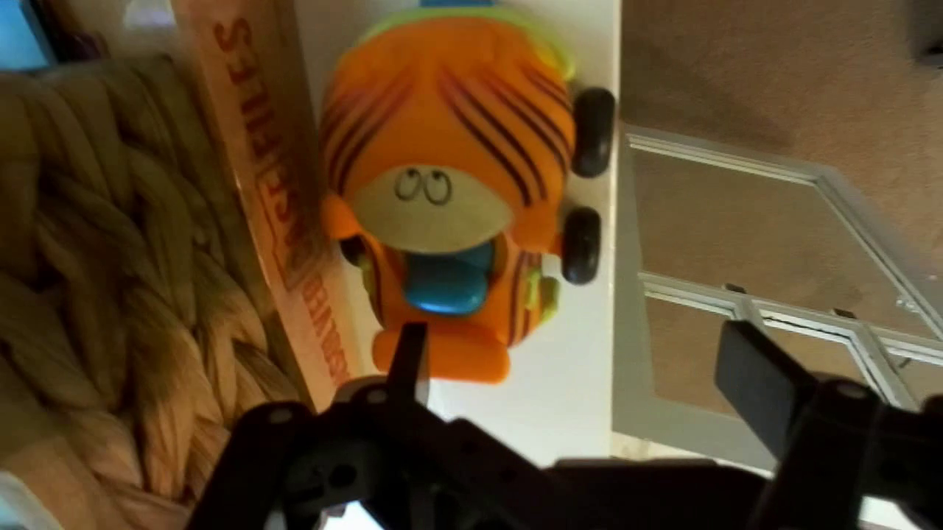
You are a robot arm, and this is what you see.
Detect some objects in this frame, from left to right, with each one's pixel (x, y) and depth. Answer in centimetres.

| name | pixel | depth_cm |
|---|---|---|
| beige braided blanket | [134, 338] | 12.7 |
| cardboard box | [244, 58] | 16.4 |
| orange toy car | [451, 138] | 14.3 |
| white window frame | [638, 412] | 43.4 |

